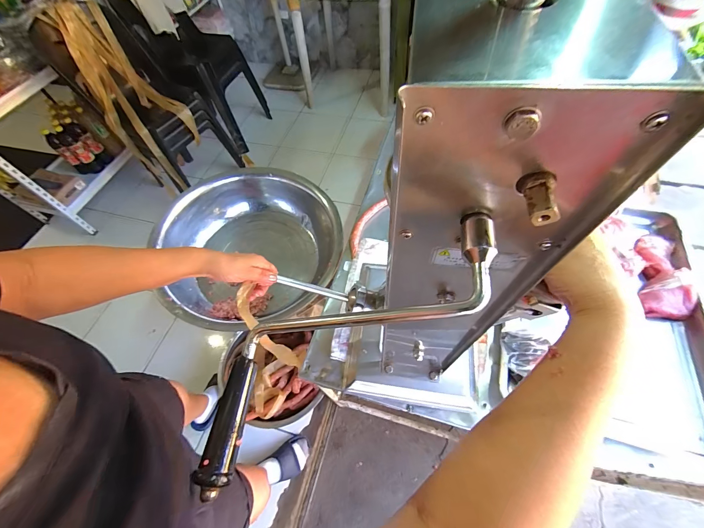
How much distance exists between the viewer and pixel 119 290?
16.59 inches

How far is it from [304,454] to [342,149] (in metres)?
1.645

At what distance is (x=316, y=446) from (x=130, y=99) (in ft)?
5.768

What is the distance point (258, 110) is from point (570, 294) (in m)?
2.396

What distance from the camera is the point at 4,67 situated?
1.284 m

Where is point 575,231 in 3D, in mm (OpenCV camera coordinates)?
(147, -21, 199)

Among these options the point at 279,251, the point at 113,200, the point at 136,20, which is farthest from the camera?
the point at 113,200

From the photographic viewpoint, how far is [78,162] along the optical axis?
164.4 cm

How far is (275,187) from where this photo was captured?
1102 millimetres

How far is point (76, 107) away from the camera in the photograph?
158.3 cm

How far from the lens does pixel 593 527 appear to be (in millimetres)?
1021

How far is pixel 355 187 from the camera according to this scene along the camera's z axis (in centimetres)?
201.0

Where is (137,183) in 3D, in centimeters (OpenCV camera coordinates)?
(-132.8, -49.9, 187.0)

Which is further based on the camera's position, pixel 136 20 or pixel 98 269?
pixel 136 20

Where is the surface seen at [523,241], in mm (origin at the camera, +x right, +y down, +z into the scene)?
(127, -17, 223)

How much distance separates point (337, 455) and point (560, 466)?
3.793 ft

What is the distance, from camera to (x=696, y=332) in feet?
2.082

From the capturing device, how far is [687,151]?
190.9 cm

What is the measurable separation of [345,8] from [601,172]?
2458 mm

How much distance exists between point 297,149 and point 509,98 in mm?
2005

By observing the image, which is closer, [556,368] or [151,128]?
[556,368]

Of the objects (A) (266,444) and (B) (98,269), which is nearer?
(B) (98,269)

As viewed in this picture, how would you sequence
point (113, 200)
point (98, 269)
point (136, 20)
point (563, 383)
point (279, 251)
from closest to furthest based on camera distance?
point (563, 383) < point (98, 269) < point (279, 251) < point (136, 20) < point (113, 200)
